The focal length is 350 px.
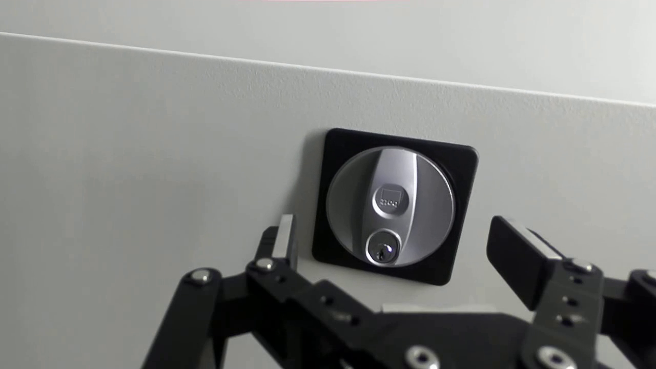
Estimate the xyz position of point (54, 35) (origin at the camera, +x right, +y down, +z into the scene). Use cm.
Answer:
(-24.1, -13.4, 31.6)

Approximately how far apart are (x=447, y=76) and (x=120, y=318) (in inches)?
12.41

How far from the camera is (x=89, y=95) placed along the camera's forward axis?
0.775 feet

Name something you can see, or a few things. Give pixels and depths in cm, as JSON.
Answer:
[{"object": "pale grey cabinet door", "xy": [153, 153], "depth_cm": 23.7}, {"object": "round silver turn-handle", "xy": [391, 167], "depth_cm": 20.2}, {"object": "black square plate", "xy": [328, 236], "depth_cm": 22.6}]

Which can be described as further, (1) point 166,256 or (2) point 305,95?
(1) point 166,256

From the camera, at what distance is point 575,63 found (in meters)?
0.250

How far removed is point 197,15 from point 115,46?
0.088 m

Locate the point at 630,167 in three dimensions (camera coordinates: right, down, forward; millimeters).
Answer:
(171, -9, 195)

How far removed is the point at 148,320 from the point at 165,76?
18.4cm

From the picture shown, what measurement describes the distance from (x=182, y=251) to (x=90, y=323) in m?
0.113

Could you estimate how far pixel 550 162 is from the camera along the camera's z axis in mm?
201

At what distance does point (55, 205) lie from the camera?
0.263 meters

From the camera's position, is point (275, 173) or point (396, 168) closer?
point (396, 168)

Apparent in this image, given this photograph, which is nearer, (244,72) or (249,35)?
(244,72)

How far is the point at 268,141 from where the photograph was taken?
22.0 centimetres

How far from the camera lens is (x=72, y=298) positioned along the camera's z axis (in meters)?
0.280

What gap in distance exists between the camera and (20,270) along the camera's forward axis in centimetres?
28.4

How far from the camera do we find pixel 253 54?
0.285 m
